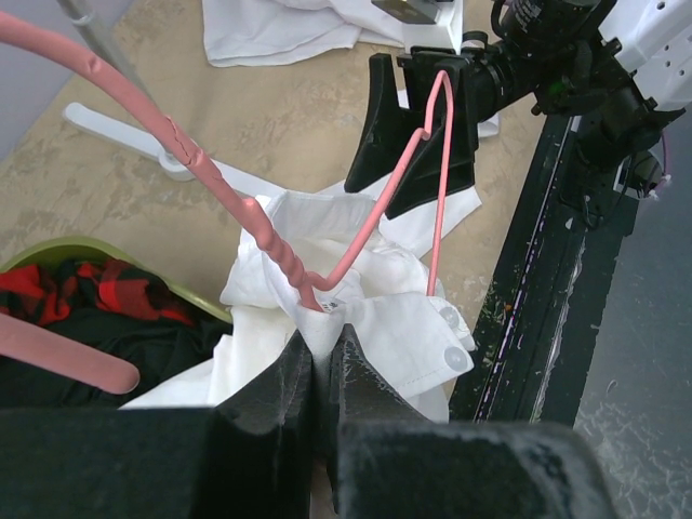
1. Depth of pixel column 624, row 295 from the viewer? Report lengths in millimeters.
562 mm
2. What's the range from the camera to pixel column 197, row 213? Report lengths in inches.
23.0 in
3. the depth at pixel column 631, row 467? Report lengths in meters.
0.494 m
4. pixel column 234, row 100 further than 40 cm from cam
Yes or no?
yes
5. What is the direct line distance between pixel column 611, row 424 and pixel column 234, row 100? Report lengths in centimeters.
68.4 cm
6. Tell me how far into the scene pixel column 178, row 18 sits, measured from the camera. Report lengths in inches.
27.1 in
